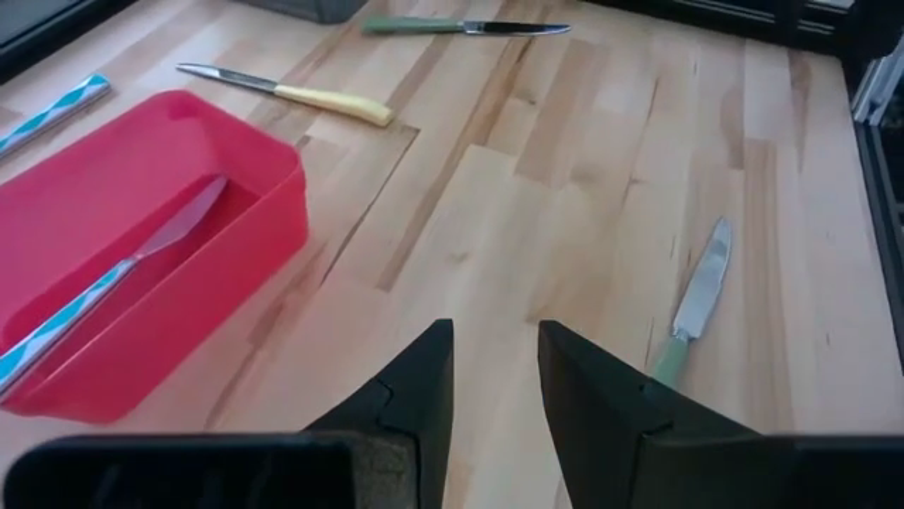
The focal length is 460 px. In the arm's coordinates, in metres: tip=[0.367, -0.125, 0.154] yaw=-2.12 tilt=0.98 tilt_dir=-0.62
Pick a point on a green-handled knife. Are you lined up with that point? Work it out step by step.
Green-handled knife: pixel (704, 287)
Going straight down, the gripper lands at: (449, 474)
Error right in the picture ≈ 0.170 m
Error up in the picture ≈ 0.116 m
Picture right, in the arm's axes = (cos(yaw), sin(yaw)) = (cos(-2.12), sin(-2.12)) = (-0.522, -0.853)
Picture up, in the arm's axes = (-sin(yaw), cos(yaw)) = (0.853, -0.522)
Move = error right × picture right + error up × picture up = 0.170 × (-0.522, -0.853) + 0.116 × (0.853, -0.522) = (0.010, -0.206) m
Goal = tip + move = (0.367, -0.125) + (0.010, -0.206) = (0.377, -0.331) m
Length of the move = √(0.010² + (-0.206)²) = 0.206 m
Lined up (within 0.02 m)? 0.206 ≥ 0.02, so no
